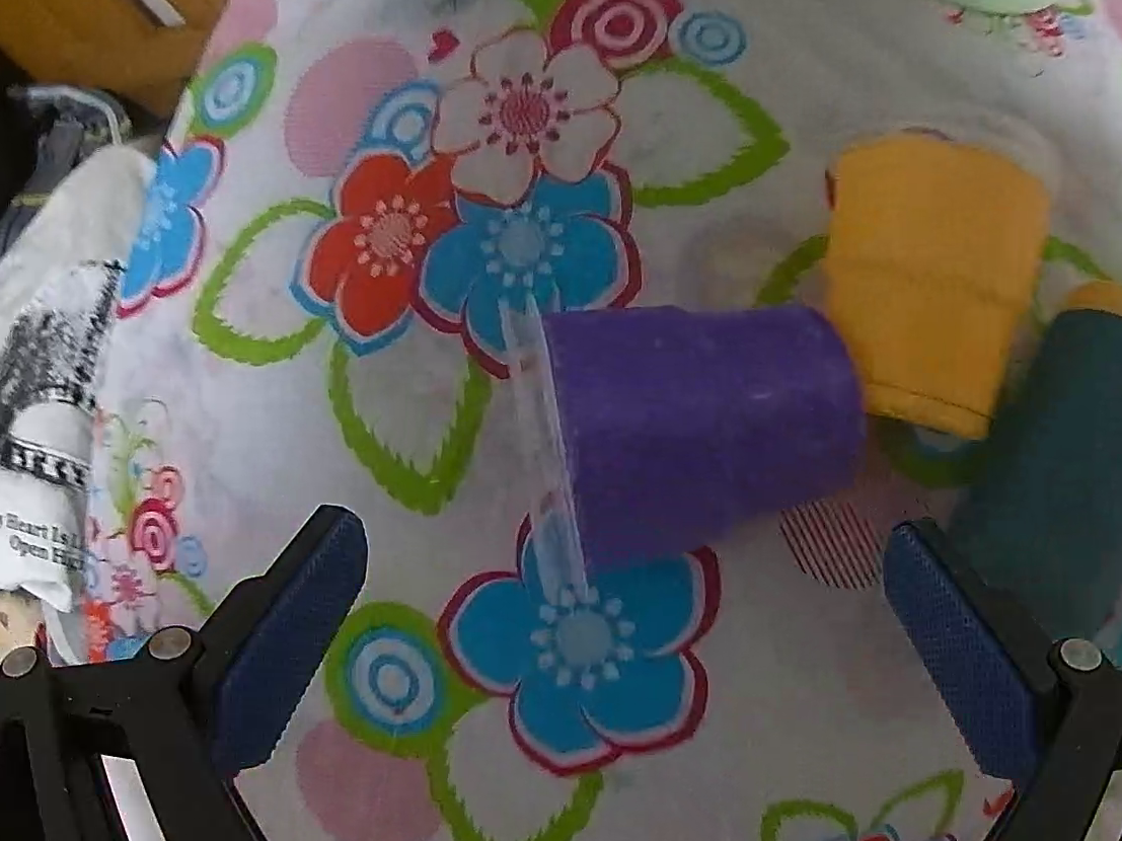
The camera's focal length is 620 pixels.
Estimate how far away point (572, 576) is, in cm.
18.1
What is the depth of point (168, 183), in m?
0.218
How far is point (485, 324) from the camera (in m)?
0.200
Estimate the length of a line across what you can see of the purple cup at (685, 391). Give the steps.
True span ~ 5.6 cm
Opposite edges: (673, 307), (708, 541)
Span in the image = sqrt((708 - 673)**2 + (541 - 307)**2) = 237 px
